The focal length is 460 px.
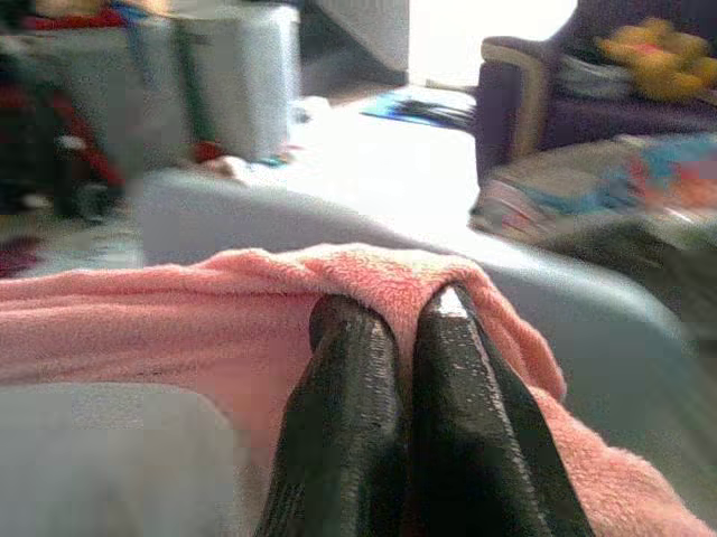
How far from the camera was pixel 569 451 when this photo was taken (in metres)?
0.078

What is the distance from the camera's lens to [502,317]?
10.2 cm

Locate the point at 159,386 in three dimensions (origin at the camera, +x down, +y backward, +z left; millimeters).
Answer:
(27, -105, 46)

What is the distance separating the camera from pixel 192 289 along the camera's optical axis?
0.109 meters

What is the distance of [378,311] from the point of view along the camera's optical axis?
7.5cm

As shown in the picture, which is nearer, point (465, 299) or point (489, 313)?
point (465, 299)

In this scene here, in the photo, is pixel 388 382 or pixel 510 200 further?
pixel 510 200

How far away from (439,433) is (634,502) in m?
0.038

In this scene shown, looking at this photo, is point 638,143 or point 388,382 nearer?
point 388,382

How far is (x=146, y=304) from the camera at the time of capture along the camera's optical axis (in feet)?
0.364

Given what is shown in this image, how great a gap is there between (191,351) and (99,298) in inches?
1.28

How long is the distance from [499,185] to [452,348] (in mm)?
1129

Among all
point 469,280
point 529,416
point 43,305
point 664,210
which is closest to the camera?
point 529,416

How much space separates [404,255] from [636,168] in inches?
47.36

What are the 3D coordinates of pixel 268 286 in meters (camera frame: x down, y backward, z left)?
(0.004, -0.100, 0.020)

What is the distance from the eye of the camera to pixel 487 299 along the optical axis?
0.099 meters

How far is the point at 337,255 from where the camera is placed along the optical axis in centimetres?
8.9

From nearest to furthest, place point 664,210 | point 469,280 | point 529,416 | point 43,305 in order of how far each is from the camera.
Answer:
point 529,416 < point 469,280 < point 43,305 < point 664,210

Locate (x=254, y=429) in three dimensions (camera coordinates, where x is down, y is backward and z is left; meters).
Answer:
(0.034, -0.097, 0.022)

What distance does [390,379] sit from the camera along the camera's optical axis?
63 mm

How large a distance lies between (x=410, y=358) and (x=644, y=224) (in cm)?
99.5

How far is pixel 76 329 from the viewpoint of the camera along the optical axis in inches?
4.40

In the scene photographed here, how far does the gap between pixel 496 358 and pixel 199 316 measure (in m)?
0.069
